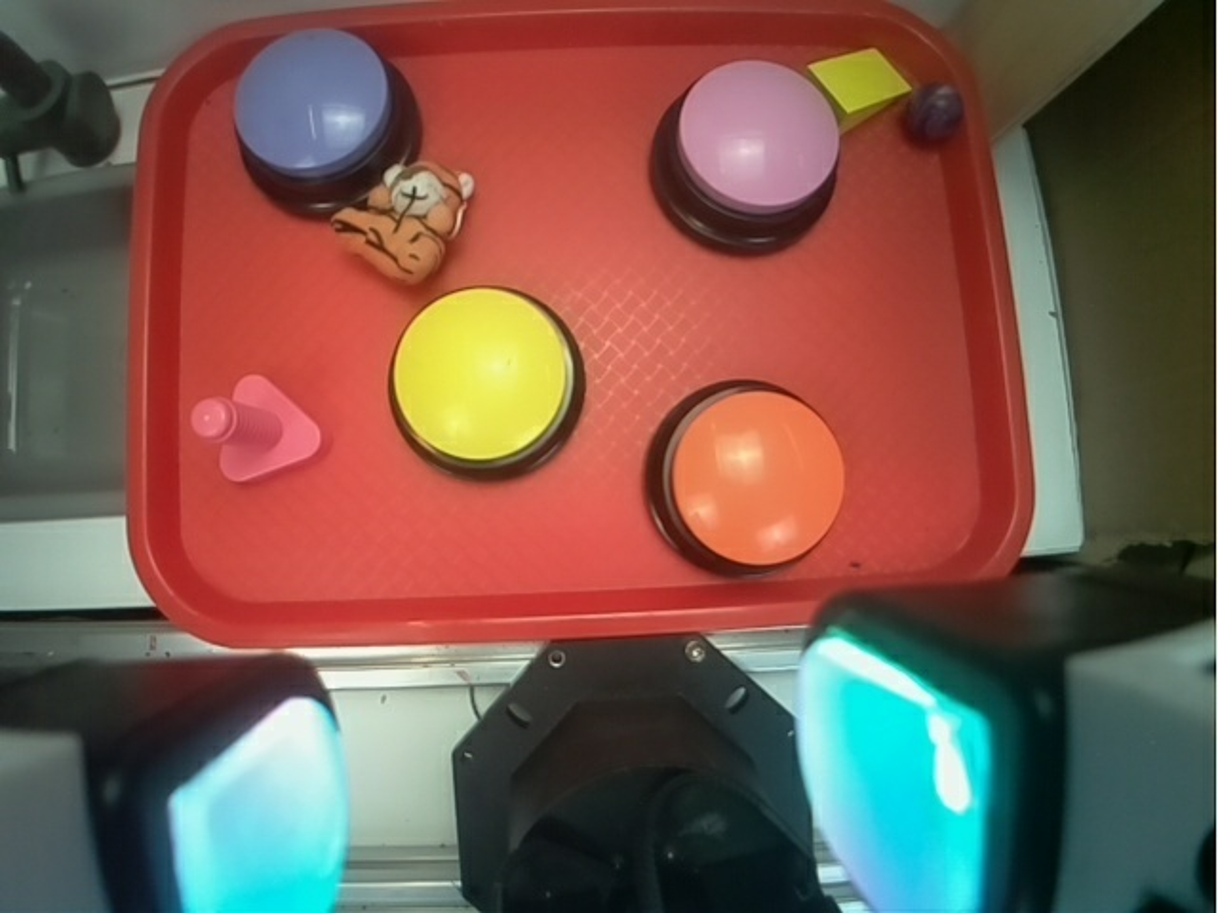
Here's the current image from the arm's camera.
(1) What width must the gripper clear to close on the yellow button @ (x=486, y=377) (inches)?
Solution: 3 inches
(2) Let's figure out how wide the blue button @ (x=313, y=105) is. (in inches)
Solution: 3 inches
(3) open gripper how much for the purple ball (inches)?
Solution: 1 inch
(4) How wide should I open the fingers to get around the orange button @ (x=754, y=474) (inches)?
Solution: 3 inches
